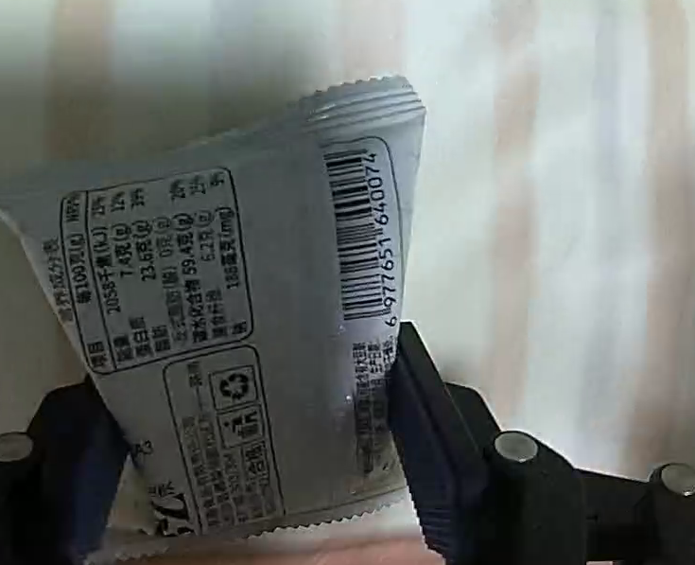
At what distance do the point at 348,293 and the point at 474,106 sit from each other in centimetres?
7.0

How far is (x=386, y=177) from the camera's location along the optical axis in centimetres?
9.1

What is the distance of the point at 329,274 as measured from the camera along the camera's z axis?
92 mm

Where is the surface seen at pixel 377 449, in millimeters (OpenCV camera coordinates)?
(6, 32, 106)

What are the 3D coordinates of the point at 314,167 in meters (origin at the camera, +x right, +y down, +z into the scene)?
(-0.005, -0.018, 0.088)

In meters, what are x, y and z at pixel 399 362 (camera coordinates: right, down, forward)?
(0.009, 0.014, 0.100)

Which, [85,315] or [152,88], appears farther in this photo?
[152,88]

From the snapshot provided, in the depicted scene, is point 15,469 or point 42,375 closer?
point 15,469

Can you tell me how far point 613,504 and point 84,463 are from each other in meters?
0.077

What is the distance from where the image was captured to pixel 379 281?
3.75 inches

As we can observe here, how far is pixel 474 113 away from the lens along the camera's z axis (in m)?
0.137

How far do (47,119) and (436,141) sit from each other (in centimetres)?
9.3

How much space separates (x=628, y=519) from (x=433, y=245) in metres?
0.083

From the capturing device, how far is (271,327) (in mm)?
92

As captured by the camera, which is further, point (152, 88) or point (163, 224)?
point (152, 88)

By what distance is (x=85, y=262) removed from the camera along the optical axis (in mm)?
81

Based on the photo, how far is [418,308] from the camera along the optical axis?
142mm

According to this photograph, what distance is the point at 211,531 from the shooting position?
104mm

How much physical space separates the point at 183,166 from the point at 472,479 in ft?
0.206

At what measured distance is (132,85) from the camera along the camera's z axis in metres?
0.120

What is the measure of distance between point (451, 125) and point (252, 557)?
4.69 inches
